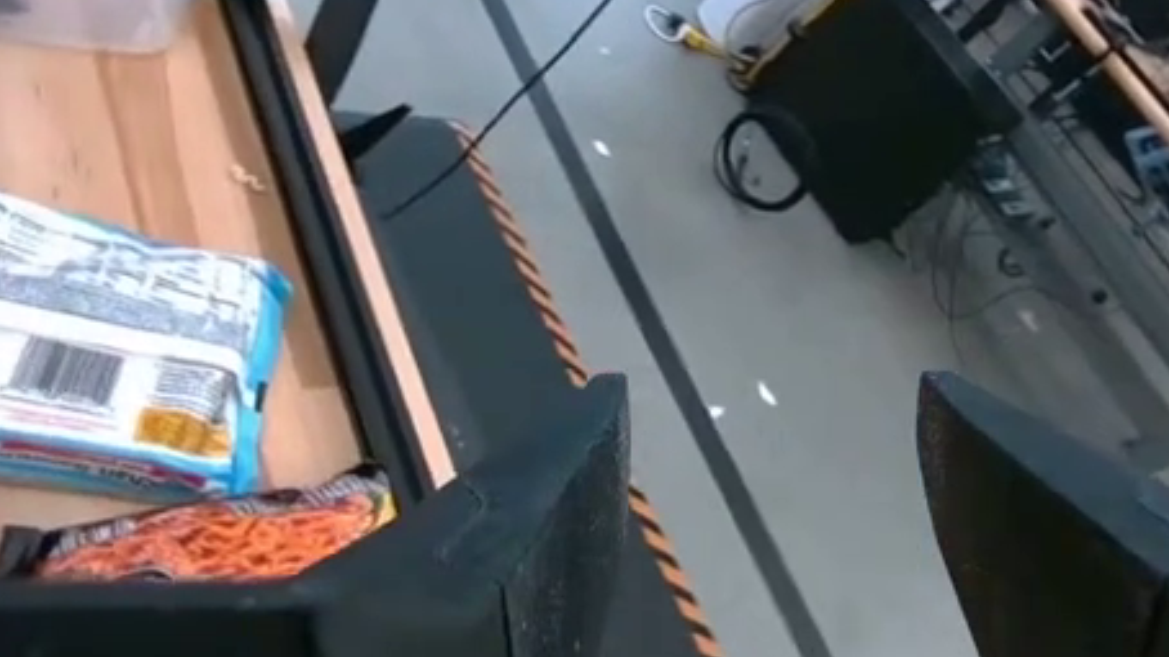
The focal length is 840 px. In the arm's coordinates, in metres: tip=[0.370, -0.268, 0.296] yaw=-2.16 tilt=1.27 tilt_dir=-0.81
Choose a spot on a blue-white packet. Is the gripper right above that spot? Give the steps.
Blue-white packet: pixel (83, 336)
Where the gripper would land: below the picture
Offset right in the picture ≈ -0.119 m
Offset up in the picture ≈ 0.143 m
Picture right, in the arm's axes = (cos(yaw), sin(yaw)) = (cos(-2.16), sin(-2.16)) = (-0.556, -0.831)
Picture up, in the arm's axes = (-sin(yaw), cos(yaw)) = (0.831, -0.556)
Move = offset right × picture right + offset up × picture up = -0.119 × (-0.556, -0.831) + 0.143 × (0.831, -0.556) = (0.185, 0.019) m
New position = tip + move = (0.370, -0.268) + (0.185, 0.019) = (0.555, -0.249) m
Length of the move = √(0.185² + 0.019²) = 0.186 m
Lined up (within 0.02 m)? 0.186 ≥ 0.02, so no
